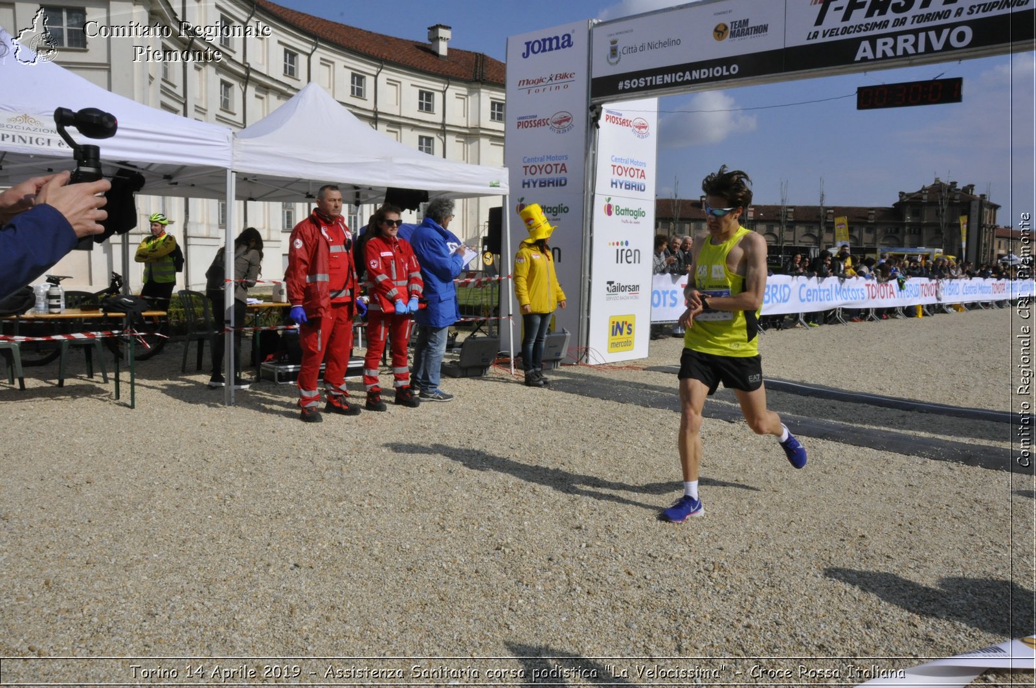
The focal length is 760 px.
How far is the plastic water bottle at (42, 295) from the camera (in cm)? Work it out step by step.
Edges: (41, 281), (41, 313)
Real span: about 34.5 cm
Apparent span = 313 - 281 = 32 px
Depth = focal length * real span / apparent span = 760 * 34.5 / 32 = 819.4 cm
